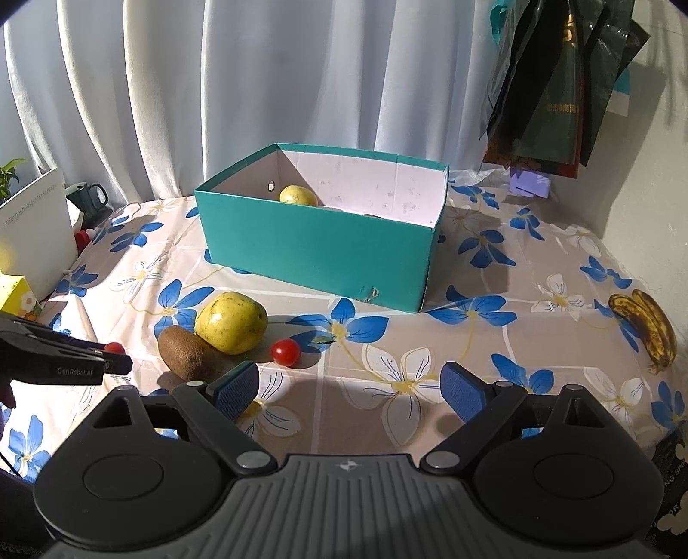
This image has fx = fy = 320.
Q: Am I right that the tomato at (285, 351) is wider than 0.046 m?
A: no
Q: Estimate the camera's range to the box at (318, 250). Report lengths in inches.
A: Maybe 13.3 in.
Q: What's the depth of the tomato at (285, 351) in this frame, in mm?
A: It's about 286 mm away.
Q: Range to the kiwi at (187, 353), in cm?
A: Close to 25.2 cm.
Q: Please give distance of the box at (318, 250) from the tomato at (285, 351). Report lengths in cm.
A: 11.4 cm
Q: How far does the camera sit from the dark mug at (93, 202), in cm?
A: Estimated at 52.8 cm.
